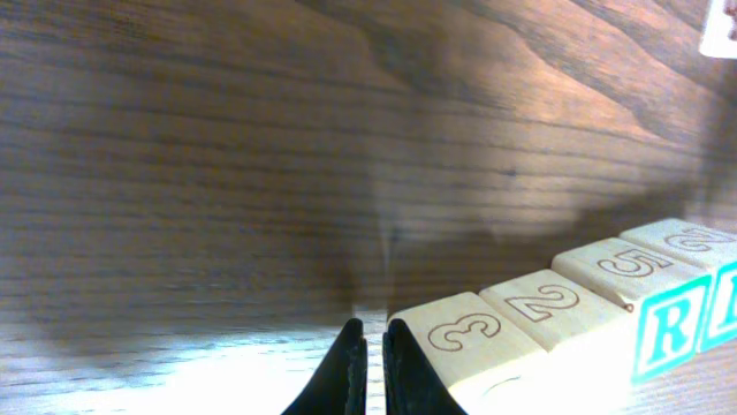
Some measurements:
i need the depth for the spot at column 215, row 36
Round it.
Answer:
7 cm
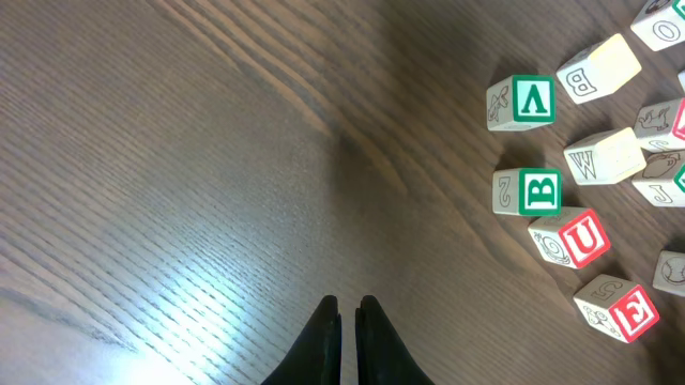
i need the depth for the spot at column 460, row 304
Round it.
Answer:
25 cm
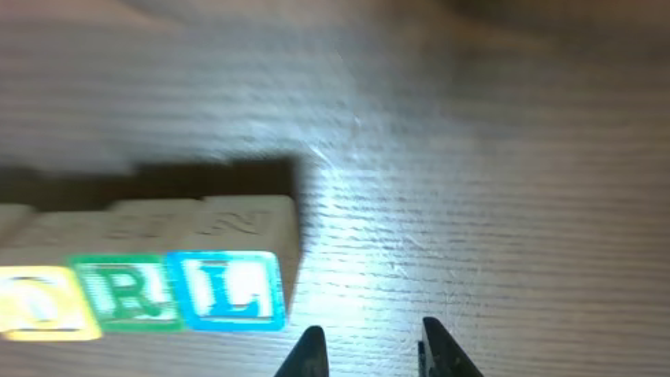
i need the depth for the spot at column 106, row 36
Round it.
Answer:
13 cm
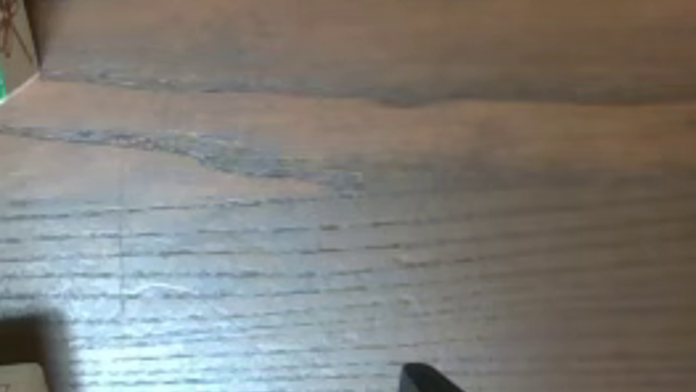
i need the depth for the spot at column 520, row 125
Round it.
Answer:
21 cm
